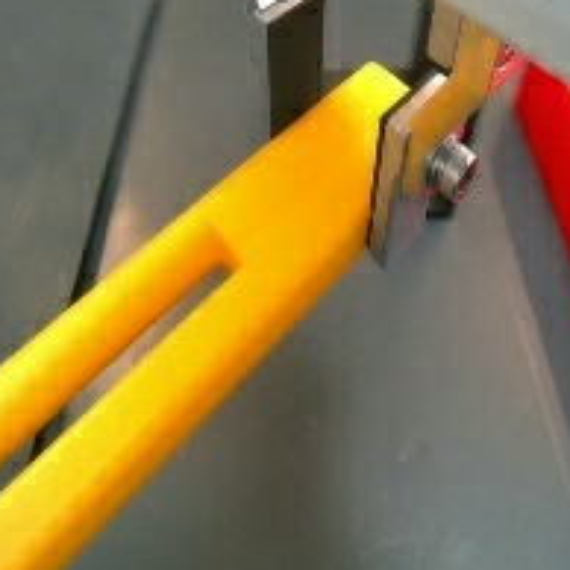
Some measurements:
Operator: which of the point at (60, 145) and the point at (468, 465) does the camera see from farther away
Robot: The point at (60, 145)
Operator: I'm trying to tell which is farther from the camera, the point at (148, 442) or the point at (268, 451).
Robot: The point at (268, 451)
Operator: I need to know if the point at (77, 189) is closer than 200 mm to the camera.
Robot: No
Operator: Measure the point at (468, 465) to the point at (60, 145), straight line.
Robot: 268 mm
